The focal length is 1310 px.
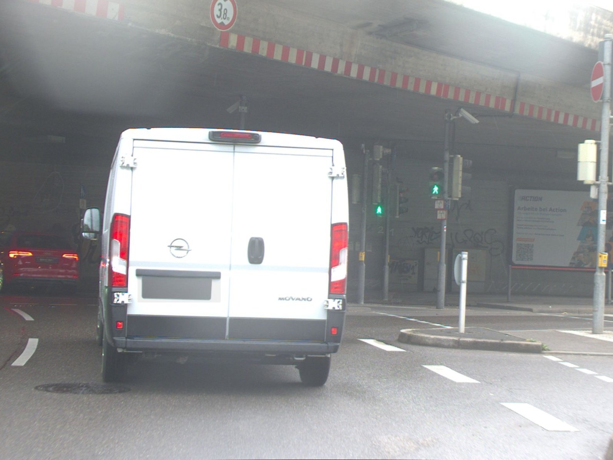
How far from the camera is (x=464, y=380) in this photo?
12863mm

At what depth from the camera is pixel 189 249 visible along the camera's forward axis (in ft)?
34.4

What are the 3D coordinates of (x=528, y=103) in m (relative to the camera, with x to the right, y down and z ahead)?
(4.57, -2.59, 26.97)

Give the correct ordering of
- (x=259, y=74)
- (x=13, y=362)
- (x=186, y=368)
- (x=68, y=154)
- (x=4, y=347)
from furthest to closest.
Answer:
(x=68, y=154), (x=259, y=74), (x=4, y=347), (x=13, y=362), (x=186, y=368)

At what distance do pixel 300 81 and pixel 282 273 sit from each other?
14179 mm

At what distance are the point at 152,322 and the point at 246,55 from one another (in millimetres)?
11224

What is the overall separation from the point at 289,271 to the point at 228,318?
629 mm

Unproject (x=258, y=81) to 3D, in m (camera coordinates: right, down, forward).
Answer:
(-0.92, -2.80, 24.93)

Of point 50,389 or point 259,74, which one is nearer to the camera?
point 50,389

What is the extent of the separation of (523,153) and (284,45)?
1745 cm

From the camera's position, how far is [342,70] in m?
22.7

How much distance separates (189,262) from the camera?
10.5 meters

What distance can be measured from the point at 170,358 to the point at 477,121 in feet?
65.6

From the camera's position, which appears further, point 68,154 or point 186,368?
point 68,154

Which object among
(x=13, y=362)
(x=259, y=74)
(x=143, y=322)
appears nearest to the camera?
(x=143, y=322)

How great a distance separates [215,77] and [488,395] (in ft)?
45.6

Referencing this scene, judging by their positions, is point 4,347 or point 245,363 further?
point 4,347

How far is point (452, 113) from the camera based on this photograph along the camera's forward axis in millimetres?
27982

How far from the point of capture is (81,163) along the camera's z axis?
46271 millimetres

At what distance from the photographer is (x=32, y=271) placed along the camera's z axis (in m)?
28.2

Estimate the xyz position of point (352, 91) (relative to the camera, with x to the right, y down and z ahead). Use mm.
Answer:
(879, -2659, 25273)

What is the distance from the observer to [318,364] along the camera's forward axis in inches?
418

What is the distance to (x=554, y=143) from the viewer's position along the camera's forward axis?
111 feet
